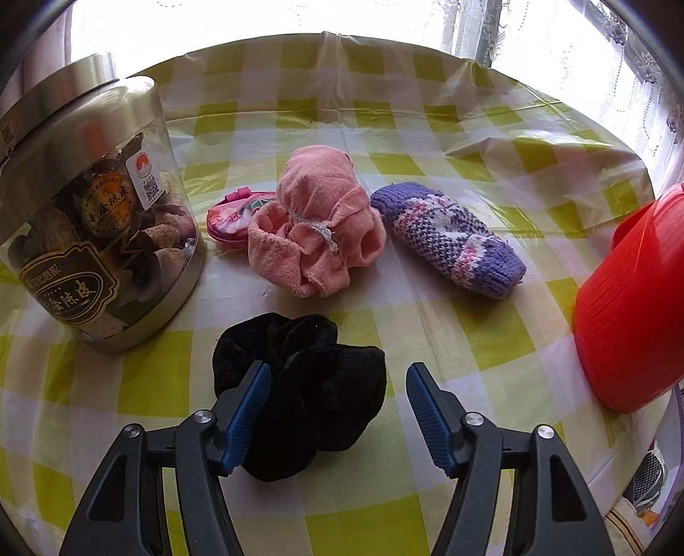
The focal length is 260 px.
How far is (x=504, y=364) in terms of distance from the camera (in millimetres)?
140

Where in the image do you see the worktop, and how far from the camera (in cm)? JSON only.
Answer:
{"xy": [428, 513], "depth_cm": 9.2}

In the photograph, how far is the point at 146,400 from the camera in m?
0.117

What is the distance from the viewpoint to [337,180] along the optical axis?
0.141m

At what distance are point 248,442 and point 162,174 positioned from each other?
140 mm

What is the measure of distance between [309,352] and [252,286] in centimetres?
8.6

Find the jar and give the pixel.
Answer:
(90,223)

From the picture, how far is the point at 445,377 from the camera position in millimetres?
136

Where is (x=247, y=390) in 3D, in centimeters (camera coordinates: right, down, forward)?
(-3.3, 3.5, 8.8)

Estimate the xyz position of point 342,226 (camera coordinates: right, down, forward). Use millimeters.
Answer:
(3, -37, 137)

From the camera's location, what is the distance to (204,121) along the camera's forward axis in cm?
26.7

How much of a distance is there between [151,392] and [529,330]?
0.840 ft

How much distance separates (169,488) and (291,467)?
0.077 metres

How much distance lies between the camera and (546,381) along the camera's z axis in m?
0.131

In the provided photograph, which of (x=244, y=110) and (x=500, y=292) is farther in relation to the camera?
(x=244, y=110)

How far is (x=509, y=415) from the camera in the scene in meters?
0.121

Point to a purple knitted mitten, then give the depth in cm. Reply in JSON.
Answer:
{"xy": [449, 240], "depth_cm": 16.0}

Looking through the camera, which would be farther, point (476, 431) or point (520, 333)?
point (520, 333)

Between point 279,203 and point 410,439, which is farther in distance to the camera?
point 279,203

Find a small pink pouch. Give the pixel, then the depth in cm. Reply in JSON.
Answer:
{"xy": [227, 214], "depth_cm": 18.4}

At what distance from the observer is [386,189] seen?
0.651 feet
